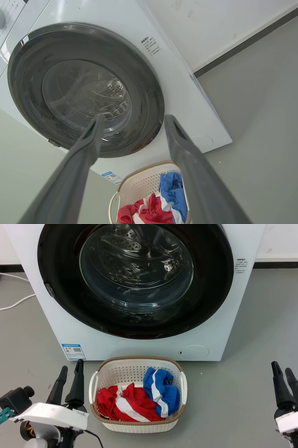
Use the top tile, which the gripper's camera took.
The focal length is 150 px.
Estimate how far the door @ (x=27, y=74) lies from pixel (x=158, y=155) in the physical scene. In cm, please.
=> 55 cm
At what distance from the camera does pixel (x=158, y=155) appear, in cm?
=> 66 cm
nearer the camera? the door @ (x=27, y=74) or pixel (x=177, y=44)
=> The door @ (x=27, y=74)
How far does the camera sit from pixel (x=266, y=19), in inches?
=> 35 in
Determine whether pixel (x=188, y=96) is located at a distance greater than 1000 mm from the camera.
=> No
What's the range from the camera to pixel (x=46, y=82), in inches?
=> 18 in
